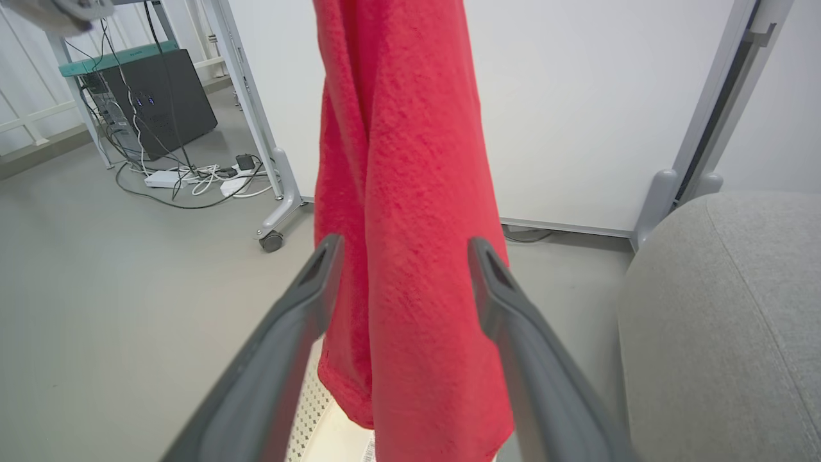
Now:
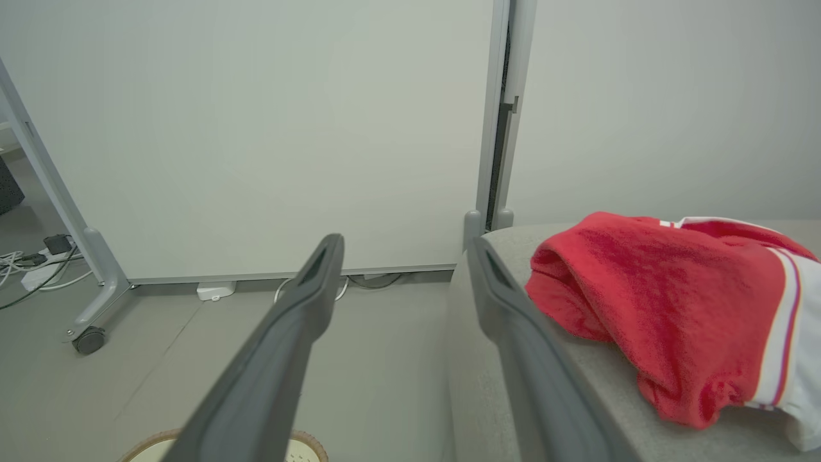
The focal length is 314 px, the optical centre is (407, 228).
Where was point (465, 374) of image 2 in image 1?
[681, 346]
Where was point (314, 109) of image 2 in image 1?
[504, 34]
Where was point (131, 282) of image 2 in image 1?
[302, 199]
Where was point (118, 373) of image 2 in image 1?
[292, 272]
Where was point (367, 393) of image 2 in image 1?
hidden
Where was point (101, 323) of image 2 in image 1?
[280, 229]
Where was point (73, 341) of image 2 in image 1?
[260, 240]
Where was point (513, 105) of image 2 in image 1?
[764, 36]
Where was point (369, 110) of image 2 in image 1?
[568, 36]
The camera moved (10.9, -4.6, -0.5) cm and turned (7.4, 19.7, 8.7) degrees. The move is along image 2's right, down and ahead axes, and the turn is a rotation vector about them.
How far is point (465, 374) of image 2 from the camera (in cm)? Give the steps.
Match in image 1: (681, 346)
Lens distortion: too large to triangulate
Depth by eye: about 36.7 cm
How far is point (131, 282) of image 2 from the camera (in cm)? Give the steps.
Match in image 1: (302, 199)
Lens distortion: too large to triangulate
Depth by eye: about 84.0 cm
